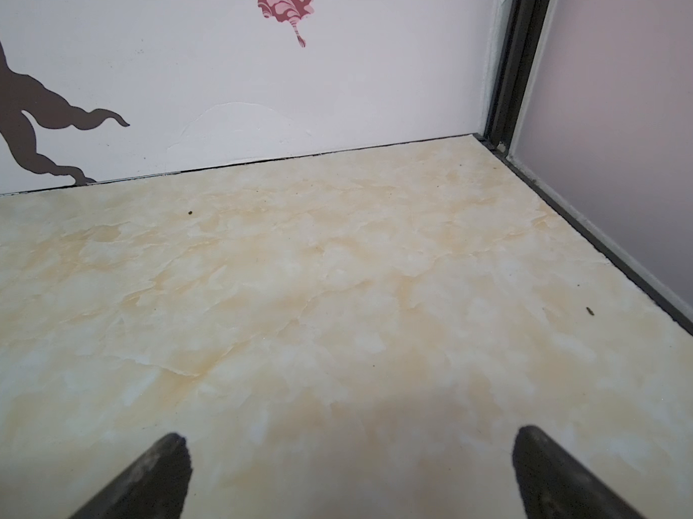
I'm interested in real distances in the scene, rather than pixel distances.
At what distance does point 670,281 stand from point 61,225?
57.5 centimetres

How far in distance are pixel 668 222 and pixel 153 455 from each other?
39.3 centimetres

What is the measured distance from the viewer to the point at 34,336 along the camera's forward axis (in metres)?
0.244

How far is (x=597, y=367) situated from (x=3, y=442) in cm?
34.6

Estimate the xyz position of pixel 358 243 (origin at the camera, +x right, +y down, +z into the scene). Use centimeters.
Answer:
(1.0, -1.4, 29.9)

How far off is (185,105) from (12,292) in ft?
0.837

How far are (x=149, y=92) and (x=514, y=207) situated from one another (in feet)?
1.399

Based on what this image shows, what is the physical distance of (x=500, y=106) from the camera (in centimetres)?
45.2

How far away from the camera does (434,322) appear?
235mm

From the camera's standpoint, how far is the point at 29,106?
0.388 m

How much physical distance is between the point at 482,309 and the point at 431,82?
0.328 metres

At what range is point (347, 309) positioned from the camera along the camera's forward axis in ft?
0.809

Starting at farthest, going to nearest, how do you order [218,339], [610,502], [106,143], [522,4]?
[106,143] > [522,4] > [218,339] > [610,502]

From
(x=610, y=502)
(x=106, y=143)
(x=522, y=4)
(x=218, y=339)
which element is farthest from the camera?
(x=106, y=143)

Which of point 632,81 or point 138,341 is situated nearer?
point 138,341

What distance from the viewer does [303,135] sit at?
1.489ft

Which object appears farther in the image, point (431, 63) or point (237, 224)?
point (431, 63)

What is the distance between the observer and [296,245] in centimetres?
30.2

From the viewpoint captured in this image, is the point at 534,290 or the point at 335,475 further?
the point at 534,290

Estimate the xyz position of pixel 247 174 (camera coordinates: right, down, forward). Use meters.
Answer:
(-0.117, -0.094, 0.399)

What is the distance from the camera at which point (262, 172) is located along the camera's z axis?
40.0cm

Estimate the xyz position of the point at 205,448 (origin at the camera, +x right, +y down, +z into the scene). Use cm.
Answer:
(-7.6, 9.5, 18.4)

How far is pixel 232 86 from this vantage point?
41.2 centimetres
